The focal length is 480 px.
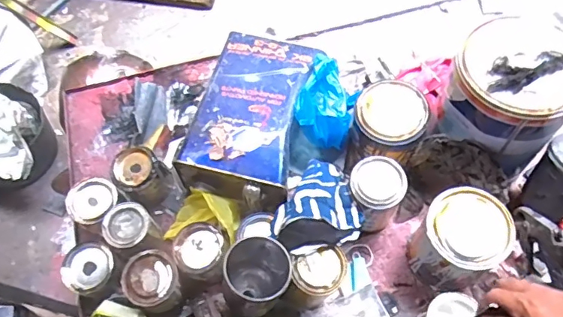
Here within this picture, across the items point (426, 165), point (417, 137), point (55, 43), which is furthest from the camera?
point (55, 43)

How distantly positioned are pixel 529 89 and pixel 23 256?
1489mm

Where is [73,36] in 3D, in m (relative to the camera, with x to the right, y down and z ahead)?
(-0.792, -0.464, 1.842)

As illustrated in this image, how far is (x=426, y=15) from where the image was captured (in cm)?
91.8

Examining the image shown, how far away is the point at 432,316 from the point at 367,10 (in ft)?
4.792

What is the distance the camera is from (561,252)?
0.630m

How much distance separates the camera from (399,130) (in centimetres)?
67.1

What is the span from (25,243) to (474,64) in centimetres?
144.3

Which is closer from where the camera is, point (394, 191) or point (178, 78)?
point (394, 191)

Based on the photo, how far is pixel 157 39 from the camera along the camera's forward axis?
6.051 ft

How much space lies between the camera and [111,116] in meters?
0.855

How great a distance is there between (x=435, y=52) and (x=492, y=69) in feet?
0.898

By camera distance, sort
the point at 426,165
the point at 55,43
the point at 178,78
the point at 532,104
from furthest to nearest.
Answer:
the point at 55,43 → the point at 178,78 → the point at 426,165 → the point at 532,104

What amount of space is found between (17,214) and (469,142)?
143.5 cm

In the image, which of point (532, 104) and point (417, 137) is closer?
point (532, 104)

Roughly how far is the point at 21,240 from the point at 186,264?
111.2cm

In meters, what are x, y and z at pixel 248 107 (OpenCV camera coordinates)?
(-0.048, -0.075, 0.708)

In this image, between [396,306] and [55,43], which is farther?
[55,43]

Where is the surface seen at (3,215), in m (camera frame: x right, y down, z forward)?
(-0.897, 0.183, 1.562)

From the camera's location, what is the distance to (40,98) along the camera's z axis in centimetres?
171.0

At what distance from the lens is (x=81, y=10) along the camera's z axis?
192.5cm

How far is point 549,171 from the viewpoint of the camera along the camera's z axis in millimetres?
645

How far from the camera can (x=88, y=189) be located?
719 mm
